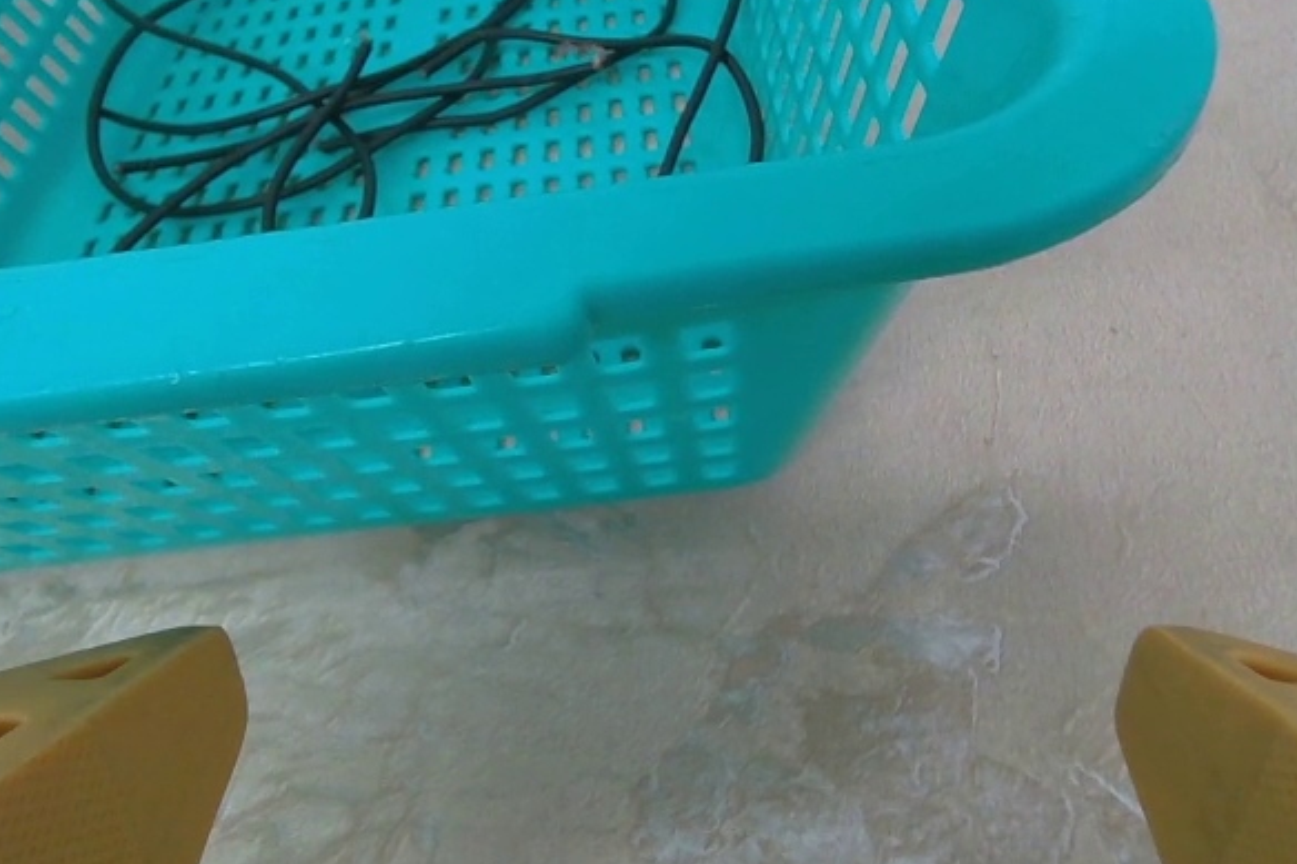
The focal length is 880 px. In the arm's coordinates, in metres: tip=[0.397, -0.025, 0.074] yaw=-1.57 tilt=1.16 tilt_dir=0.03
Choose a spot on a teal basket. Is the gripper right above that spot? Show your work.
Teal basket: pixel (554, 325)
Going straight down, the gripper lands at: (707, 802)
Error right in the image ≈ -0.006 m
Error up in the image ≈ 0.012 m
Image right, in the arm's axes = (cos(yaw), sin(yaw)) = (cos(-1.57), sin(-1.57)) = (0.001, -1.000)
Image up, in the arm's axes = (-sin(yaw), cos(yaw)) = (1.000, 0.001)
Move = error right · image right + error up · image up = -0.006 · (0.001, -1.000) + 0.012 · (1.000, 0.001) = (0.012, 0.006) m
Target = tip + move = (0.397, -0.025) + (0.012, 0.006) = (0.409, -0.019) m
Length of the move = √(0.012² + 0.006²) = 0.013 m
Lined up (within 0.02 m)? 0.013 < 0.02, so yes
